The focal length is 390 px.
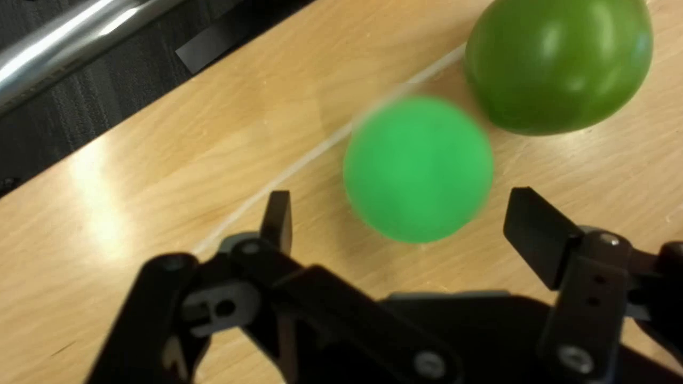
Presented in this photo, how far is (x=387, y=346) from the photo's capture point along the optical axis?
0.230 feet

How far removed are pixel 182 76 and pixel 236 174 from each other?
0.88 meters

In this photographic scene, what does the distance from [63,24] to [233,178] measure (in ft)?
0.39

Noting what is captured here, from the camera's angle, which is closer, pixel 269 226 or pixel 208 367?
pixel 269 226

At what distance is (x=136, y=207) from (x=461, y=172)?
0.499 feet

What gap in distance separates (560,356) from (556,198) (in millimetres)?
154

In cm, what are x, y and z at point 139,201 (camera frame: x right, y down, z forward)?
(-9.9, 0.4, 19.1)

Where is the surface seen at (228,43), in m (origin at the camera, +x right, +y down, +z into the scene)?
(-0.271, -0.359, 0.937)

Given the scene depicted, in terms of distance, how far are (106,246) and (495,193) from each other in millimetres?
195

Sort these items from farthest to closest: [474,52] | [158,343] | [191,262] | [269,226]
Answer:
[474,52]
[269,226]
[191,262]
[158,343]

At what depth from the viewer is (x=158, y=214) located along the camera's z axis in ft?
0.63

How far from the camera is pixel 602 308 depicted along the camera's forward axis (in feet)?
0.26

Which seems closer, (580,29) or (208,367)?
(580,29)

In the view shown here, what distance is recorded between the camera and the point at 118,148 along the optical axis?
0.618 feet

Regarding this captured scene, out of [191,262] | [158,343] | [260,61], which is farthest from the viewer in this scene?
[260,61]

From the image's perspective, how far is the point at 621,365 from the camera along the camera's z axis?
0.07 meters

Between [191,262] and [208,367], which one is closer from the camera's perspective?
[191,262]

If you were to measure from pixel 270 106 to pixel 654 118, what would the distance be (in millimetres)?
196

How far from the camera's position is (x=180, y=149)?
19.0 centimetres

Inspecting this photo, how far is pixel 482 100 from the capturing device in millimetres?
161

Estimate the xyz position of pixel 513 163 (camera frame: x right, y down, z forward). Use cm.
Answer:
(8.7, -1.5, 19.9)

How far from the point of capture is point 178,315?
8.8 cm

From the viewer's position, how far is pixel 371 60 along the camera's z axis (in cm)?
19.1
